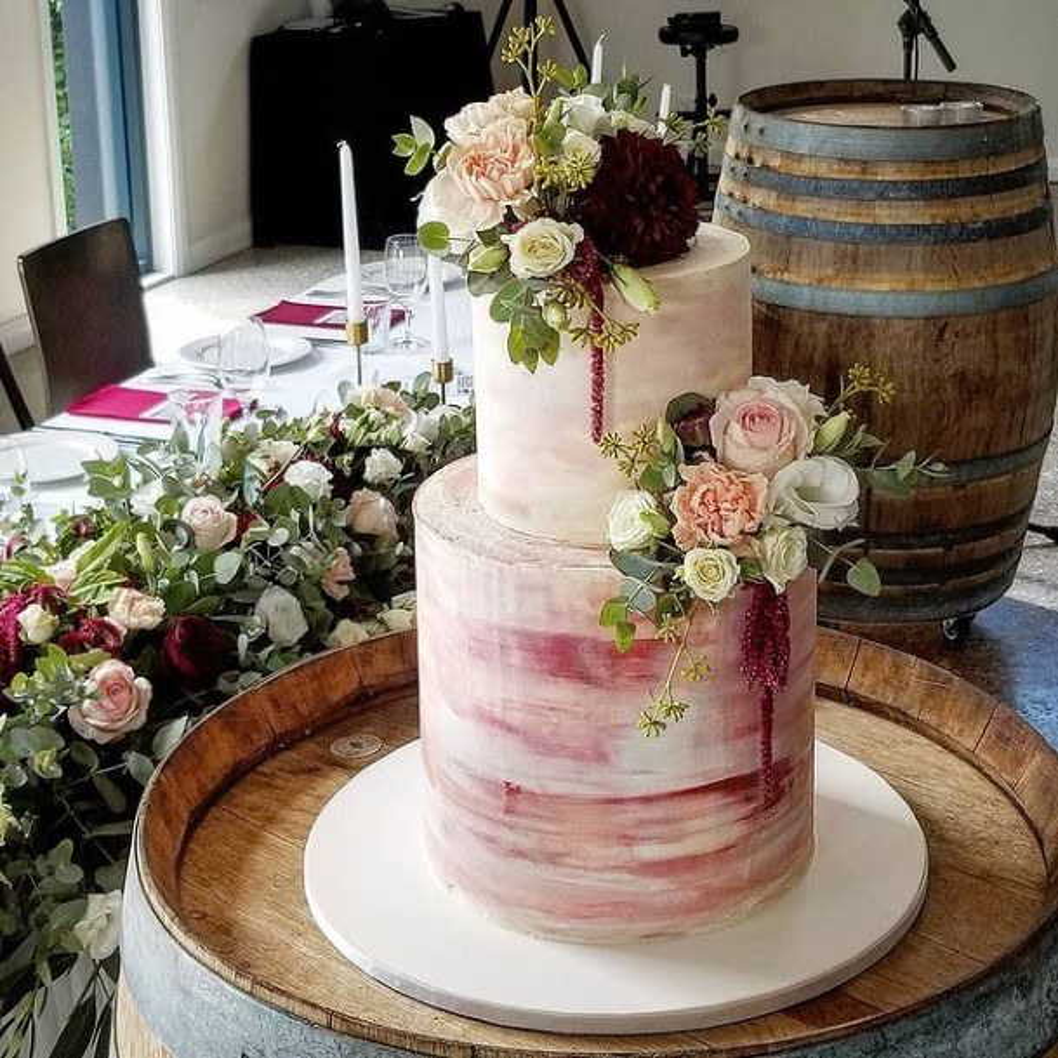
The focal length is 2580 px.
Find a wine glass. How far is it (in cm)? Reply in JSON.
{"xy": [405, 282], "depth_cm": 434.6}
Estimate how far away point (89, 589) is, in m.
2.853
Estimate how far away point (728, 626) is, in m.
2.378
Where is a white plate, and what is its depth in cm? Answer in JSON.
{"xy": [275, 343], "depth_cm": 429.1}
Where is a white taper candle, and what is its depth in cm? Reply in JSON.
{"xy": [351, 238], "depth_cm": 352.9}
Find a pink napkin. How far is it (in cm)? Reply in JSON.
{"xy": [132, 405], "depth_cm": 402.6}
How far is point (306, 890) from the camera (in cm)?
248.9
